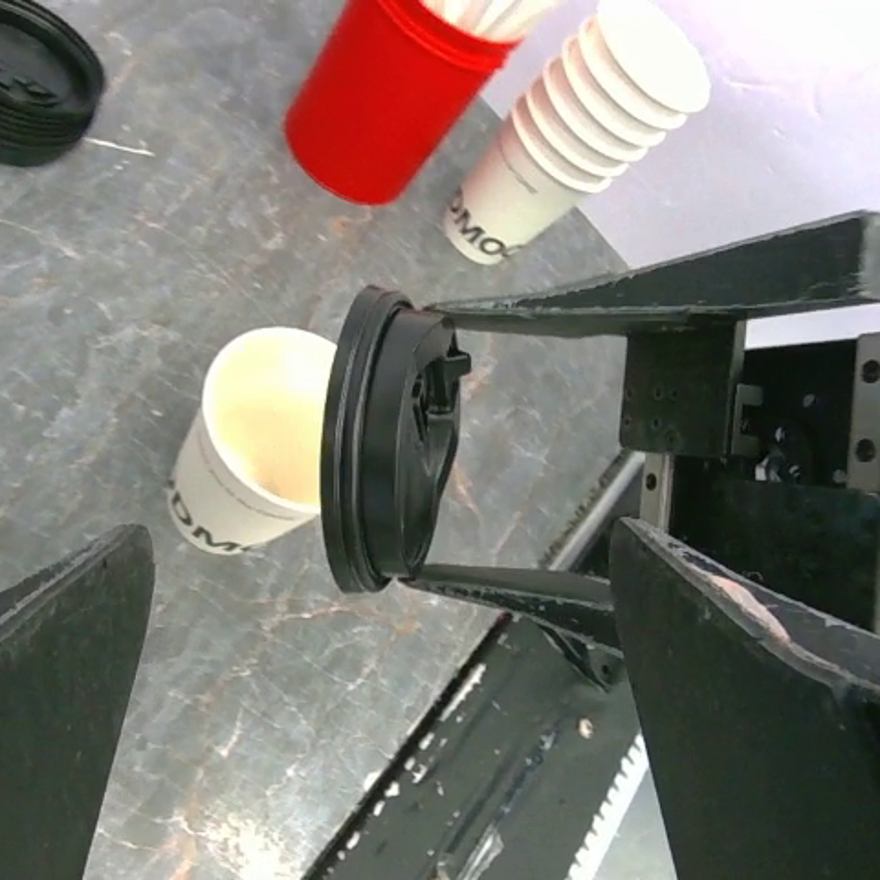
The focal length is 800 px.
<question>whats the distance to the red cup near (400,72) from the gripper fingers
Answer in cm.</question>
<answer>The gap between the jaw tips and the red cup near (400,72) is about 42.5 cm.</answer>
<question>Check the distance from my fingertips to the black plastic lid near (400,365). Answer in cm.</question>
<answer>The black plastic lid near (400,365) is located 6.8 cm from the end effector's fingertips.</answer>
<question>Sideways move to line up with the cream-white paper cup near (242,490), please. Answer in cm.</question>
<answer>The sideways correction needed to align the end effector with the cream-white paper cup near (242,490) is 5.8 cm left.</answer>
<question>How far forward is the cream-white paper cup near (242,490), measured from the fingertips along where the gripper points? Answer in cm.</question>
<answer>Projected onto the approach axis, the distance from the fingertips to the cream-white paper cup near (242,490) comes to 11.4 cm.</answer>
